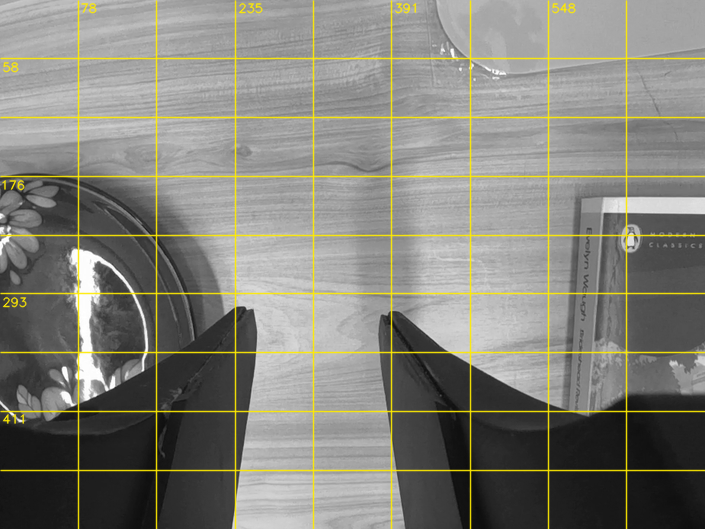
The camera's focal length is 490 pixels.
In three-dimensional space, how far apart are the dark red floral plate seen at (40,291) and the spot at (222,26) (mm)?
155 mm
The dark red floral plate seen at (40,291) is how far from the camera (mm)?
230 mm
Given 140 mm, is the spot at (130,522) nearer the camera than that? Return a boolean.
True
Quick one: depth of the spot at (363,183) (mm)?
224 mm
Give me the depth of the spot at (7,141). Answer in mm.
234 mm
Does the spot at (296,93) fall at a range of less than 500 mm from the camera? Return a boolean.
True
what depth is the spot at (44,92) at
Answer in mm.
231 mm
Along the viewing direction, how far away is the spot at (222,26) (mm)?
222 mm
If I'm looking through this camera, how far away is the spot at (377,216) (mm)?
225 mm
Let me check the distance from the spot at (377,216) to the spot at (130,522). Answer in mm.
178 mm
